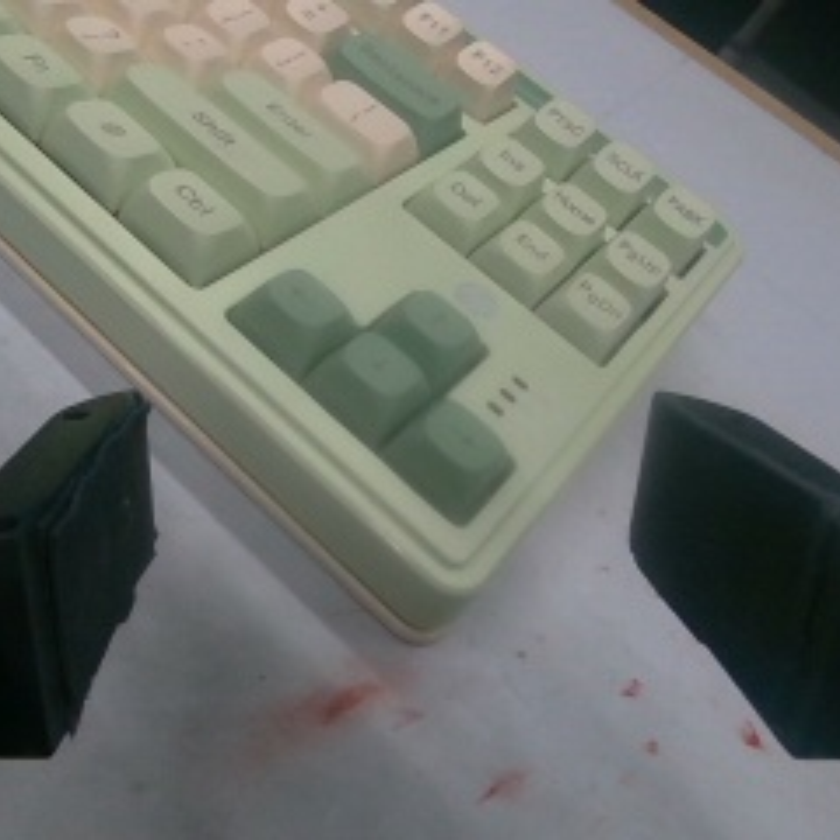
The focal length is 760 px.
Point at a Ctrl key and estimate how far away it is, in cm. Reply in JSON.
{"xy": [183, 218], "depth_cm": 14.2}
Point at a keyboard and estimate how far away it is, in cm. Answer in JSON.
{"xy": [390, 271], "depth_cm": 16.1}
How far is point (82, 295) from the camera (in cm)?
14.7
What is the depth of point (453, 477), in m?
0.129
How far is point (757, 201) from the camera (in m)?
0.303
